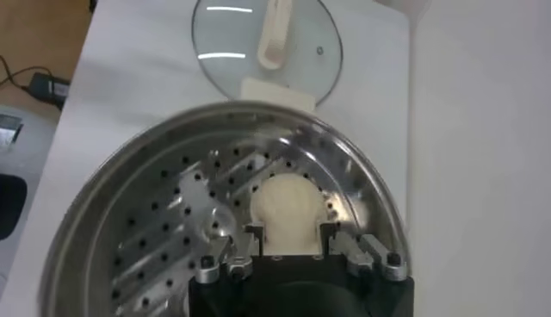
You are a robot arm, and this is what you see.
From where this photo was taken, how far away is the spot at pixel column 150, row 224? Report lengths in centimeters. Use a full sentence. The z-distance from the camera to the spot at pixel column 150, row 224 is 27.7 cm.
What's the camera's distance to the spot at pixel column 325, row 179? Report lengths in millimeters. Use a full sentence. The camera is separated from the spot at pixel column 325, row 179 by 313 mm.
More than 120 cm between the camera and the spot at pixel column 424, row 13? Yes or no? No
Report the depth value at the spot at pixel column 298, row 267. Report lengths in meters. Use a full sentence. The range from the camera to the spot at pixel column 298, row 267 is 0.155 m.
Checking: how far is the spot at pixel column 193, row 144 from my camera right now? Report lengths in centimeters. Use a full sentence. The estimated depth of the spot at pixel column 193, row 144 from the camera is 29.4 cm.
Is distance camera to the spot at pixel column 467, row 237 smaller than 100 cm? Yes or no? Yes
